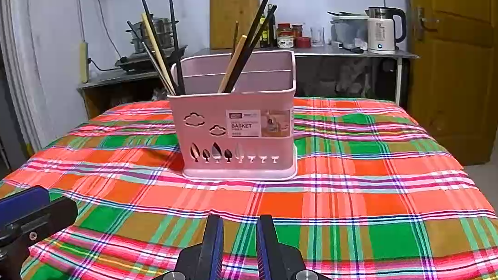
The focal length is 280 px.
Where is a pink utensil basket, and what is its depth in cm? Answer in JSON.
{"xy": [238, 134], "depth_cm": 32.3}
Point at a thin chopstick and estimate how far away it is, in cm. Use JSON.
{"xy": [176, 51], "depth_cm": 146.1}
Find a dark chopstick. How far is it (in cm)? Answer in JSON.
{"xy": [151, 26], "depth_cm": 30.6}
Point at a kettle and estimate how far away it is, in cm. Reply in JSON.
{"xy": [382, 28], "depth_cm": 113.5}
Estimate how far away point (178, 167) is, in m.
0.384
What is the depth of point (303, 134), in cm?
43.0
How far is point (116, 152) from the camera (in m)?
0.439
